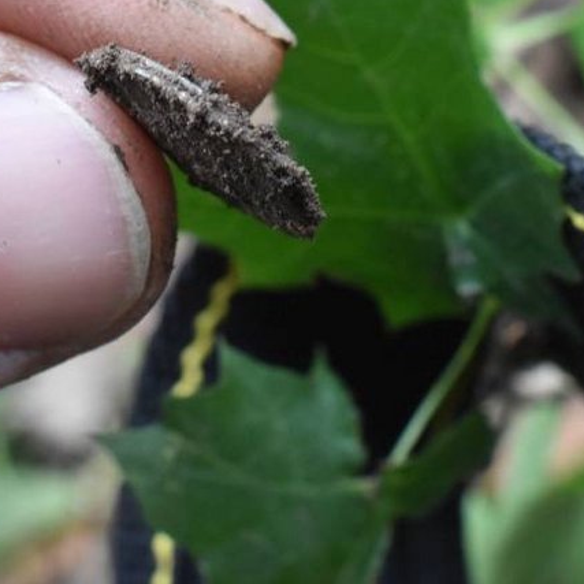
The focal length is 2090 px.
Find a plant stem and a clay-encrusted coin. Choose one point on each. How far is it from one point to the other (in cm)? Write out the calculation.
Plant stem: at (443, 385), depth ≈ 14.0 cm
Clay-encrusted coin: at (211, 137), depth ≈ 12.0 cm
Difference across the image ≈ 2.3 cm
Depth difference = 14.0 - 12.0 = 2.0 cm
Distance = sqrt(difference across the image^2 + depth difference^2) = sqrt(2.3^2 + 2.0^2) = 3.0 cm
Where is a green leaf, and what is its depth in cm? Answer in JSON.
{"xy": [390, 127], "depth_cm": 13.1}
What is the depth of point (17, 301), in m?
0.127
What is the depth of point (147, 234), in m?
0.128
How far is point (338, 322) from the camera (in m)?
0.146
